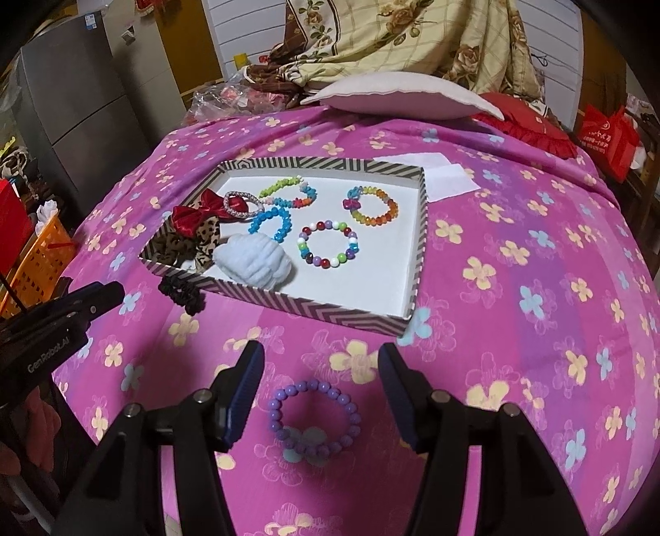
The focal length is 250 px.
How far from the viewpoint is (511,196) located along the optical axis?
0.965 ft

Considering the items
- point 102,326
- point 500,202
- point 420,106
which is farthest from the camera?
point 420,106

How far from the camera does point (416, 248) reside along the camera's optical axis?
234 mm

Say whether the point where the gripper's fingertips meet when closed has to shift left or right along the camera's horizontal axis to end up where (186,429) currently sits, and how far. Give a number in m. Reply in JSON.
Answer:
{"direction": "left", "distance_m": 0.041}

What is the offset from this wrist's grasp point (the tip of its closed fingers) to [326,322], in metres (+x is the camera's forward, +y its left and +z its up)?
(0.094, -0.006, 0.001)

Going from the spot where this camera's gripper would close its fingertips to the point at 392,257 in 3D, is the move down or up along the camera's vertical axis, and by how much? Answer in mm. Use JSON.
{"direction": "up", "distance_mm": 61}

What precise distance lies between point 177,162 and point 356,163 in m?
0.504

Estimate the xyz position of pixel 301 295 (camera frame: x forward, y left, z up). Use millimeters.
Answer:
(243, 16, -13)

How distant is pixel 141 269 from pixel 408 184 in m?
0.404

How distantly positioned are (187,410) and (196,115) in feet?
3.304

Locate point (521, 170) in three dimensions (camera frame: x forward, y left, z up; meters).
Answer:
(0.337, -0.396, 0.218)

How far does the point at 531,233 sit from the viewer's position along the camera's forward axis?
9.76 inches

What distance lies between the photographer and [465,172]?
325mm

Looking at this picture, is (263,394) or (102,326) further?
(102,326)

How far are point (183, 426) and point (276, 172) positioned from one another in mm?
383

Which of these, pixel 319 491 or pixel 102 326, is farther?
pixel 102 326

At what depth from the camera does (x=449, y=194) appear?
0.305 metres

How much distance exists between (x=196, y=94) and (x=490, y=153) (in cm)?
94.3

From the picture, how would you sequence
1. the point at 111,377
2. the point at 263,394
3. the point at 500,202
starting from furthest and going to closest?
the point at 500,202 > the point at 111,377 > the point at 263,394

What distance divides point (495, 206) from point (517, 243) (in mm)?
73

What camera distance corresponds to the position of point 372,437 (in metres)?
0.160

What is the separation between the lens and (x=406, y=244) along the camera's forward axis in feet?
0.855

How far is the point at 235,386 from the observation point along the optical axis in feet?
0.273

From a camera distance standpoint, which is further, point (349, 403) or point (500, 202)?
point (500, 202)

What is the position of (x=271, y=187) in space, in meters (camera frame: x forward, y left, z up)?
(0.353, 0.070, 0.140)

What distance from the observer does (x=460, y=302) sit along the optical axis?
213 millimetres

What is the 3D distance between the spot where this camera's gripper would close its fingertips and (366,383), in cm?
8.1
